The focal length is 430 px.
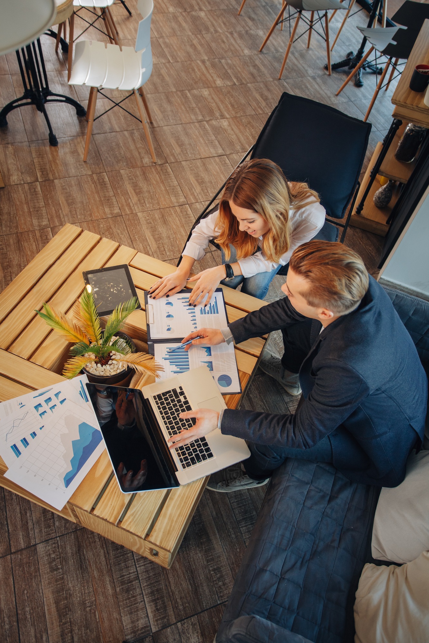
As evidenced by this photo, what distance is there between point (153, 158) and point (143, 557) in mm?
2570

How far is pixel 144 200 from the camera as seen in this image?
296 cm

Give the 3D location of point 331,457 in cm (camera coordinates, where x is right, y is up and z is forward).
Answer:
(42, -49, 157)

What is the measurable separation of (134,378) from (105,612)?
2.95 ft

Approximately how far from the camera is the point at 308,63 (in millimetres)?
4203

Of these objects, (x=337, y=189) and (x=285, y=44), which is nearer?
(x=337, y=189)

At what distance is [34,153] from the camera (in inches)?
121

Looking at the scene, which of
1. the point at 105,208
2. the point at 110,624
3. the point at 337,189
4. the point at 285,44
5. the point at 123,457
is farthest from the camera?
the point at 285,44

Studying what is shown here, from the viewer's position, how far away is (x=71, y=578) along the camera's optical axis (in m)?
1.67

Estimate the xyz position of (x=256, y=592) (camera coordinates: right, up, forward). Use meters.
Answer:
(0.13, -0.80, 1.28)

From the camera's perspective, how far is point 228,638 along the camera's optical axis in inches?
43.6

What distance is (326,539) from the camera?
55.9 inches

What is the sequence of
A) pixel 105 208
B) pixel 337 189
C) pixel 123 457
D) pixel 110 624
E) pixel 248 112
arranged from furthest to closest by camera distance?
pixel 248 112
pixel 105 208
pixel 337 189
pixel 110 624
pixel 123 457

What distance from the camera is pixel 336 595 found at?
1.32m

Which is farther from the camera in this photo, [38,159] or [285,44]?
[285,44]

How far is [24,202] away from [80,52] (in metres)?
1.06

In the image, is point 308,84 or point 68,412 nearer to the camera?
point 68,412

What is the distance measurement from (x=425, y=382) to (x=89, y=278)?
131 centimetres

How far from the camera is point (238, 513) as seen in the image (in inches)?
74.2

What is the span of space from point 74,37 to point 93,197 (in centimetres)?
196

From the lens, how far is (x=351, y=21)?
475 centimetres

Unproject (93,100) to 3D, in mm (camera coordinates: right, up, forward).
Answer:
(-787, 1435, 2795)

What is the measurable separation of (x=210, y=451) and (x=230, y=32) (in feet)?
14.5
